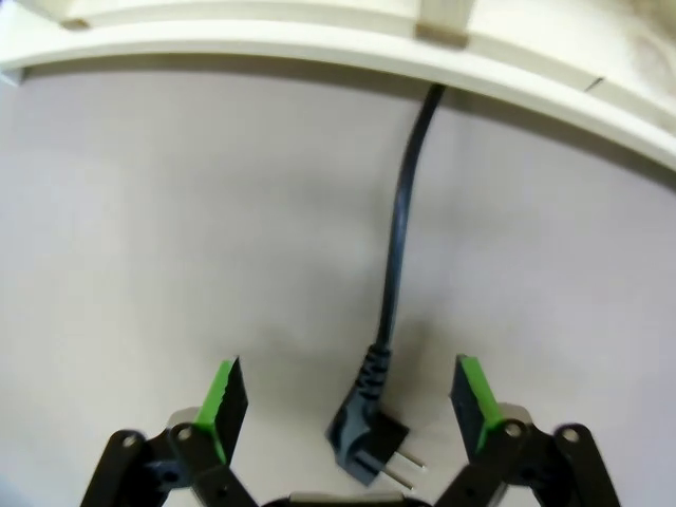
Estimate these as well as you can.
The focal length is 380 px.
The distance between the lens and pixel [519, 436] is 3.4 inches.
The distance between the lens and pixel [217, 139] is 7.7 inches.
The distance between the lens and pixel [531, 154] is 6.7 inches.
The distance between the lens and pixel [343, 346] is 7.4 inches.
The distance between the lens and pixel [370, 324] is 7.4 inches.
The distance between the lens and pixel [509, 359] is 7.0 inches.
